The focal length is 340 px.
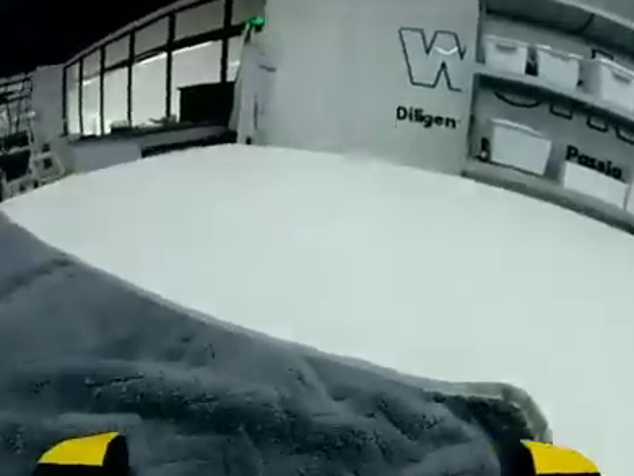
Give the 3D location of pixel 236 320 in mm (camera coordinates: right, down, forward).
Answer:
(-52, 52, 211)

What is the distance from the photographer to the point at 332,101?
2.628 m

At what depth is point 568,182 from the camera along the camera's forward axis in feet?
5.561

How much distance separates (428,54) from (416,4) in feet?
1.484

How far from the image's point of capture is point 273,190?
0.541m

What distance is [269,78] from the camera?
2643mm

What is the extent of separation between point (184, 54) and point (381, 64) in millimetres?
2868

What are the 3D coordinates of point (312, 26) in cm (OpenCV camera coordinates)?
(-2.4, -175.5, 244.8)

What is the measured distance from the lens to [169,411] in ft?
0.370

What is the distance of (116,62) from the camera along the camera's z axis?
14.616 ft

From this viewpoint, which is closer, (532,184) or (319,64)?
(532,184)

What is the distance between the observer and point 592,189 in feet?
5.308

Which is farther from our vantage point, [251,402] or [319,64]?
[319,64]

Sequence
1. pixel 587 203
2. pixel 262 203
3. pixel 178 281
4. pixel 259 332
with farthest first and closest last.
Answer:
pixel 587 203
pixel 262 203
pixel 178 281
pixel 259 332

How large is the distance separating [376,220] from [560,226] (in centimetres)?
40.7

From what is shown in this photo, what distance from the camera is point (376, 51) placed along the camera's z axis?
7.827ft

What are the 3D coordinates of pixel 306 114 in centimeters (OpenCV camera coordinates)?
(-8.2, -102.7, 271.7)

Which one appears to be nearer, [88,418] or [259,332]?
[88,418]

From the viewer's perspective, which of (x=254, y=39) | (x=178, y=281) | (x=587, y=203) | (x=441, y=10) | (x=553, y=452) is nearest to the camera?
(x=553, y=452)

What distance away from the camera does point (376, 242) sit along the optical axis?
358mm

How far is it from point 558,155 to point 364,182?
7.305 ft

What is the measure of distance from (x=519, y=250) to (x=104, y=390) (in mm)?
437

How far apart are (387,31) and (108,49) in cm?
489.4
